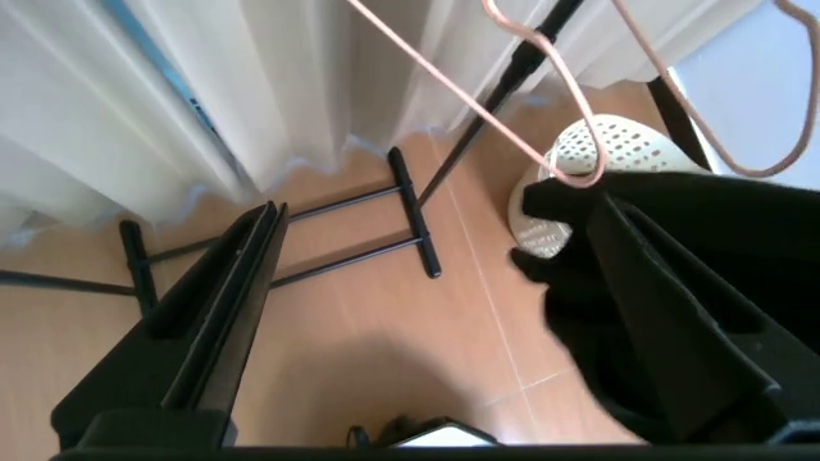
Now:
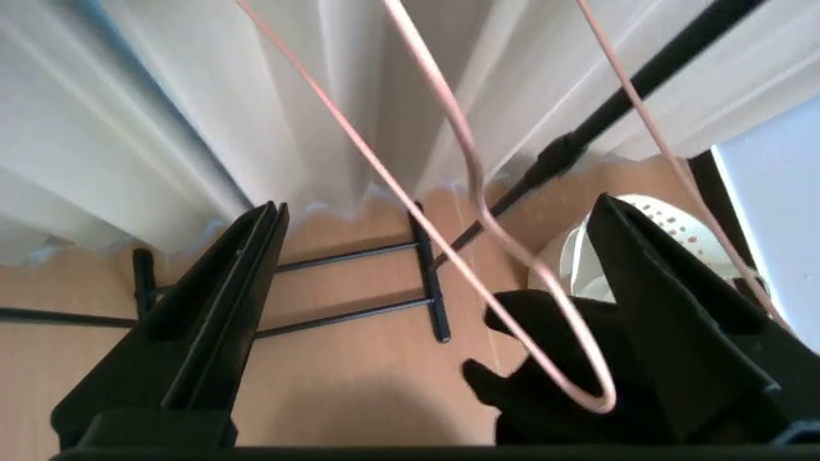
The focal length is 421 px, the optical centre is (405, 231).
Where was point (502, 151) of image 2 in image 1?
[471, 90]
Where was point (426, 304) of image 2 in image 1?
[414, 243]
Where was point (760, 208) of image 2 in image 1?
[715, 120]
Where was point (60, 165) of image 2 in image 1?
[43, 132]
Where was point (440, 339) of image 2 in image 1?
[431, 275]
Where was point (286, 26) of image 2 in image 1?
out of view
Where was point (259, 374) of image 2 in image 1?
[263, 326]
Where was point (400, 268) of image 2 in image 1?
[385, 212]
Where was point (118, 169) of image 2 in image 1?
[99, 134]
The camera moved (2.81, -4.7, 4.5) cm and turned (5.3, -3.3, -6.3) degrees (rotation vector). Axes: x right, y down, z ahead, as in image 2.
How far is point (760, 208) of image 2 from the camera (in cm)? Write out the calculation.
Match in image 1: (715, 120)
Lens distortion: small
Corrected for the turn = (715, 120) rotated by (-5.3, 3.3, 6.3) degrees = (757, 193)
Parallax in y = 193 - 208 = -15 px
Pixels from centre = 193 - 231 = -38 px
Depth = (focal length * move down - pixels from centre * move ahead) / parallax = (421 * (-4.7) - (-38) * 4.5) / (-15) = (-1978.7 - (-171)) / (-15) = -1807.7 / (-15) = 120.5 cm
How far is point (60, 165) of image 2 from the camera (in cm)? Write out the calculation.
Match in image 1: (43, 132)
Lens distortion: small
Corrected for the turn = (43, 132) rotated by (-5.3, 3.3, 6.3) degrees = (100, 141)
Parallax in x = 100 - 60 = 40 px
Pixels from centre = 100 - 405 = -305 px
Depth = (focal length * move right - pixels from centre * move ahead) / parallax = (421 * 2.81 - (-305) * 4.5) / 40 = (1183.01 - (-1372.5)) / 40 = 2555.51 / 40 = 63.9 cm
